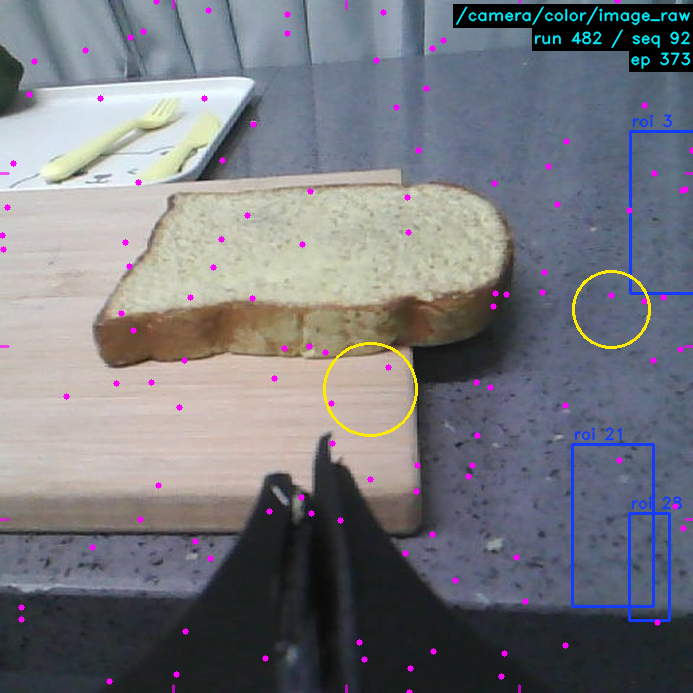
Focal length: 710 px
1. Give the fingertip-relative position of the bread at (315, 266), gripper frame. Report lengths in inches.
right 0.1 inches; up 0.1 inches; forward 5.9 inches
